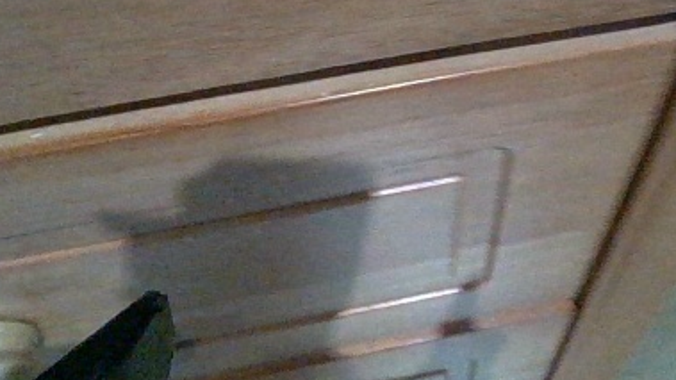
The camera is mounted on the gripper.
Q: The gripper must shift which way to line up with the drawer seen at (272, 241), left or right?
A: Left
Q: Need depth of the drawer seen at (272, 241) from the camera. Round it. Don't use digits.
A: Eight inches
